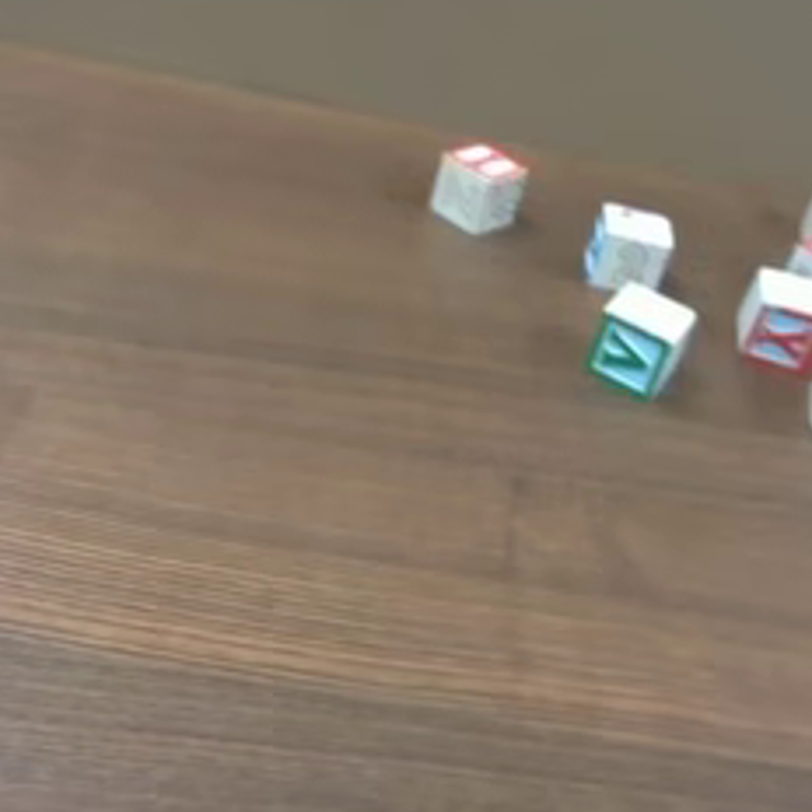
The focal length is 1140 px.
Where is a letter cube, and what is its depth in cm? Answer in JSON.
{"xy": [785, 309], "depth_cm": 48.0}
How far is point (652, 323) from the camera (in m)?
0.443
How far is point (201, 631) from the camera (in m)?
0.309
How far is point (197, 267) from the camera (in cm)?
46.2
